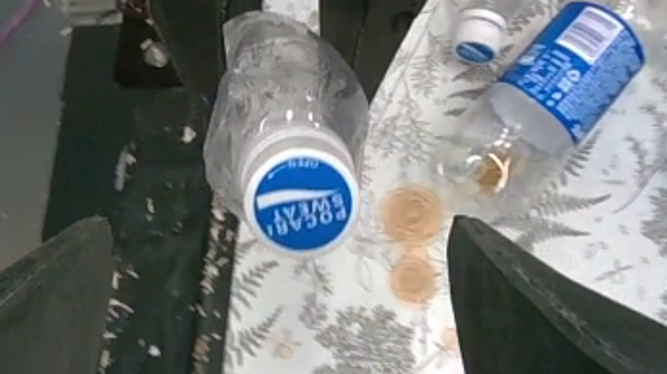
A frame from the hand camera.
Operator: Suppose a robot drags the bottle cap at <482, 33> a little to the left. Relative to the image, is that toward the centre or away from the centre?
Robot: toward the centre
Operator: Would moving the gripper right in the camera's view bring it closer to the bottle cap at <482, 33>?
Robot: yes
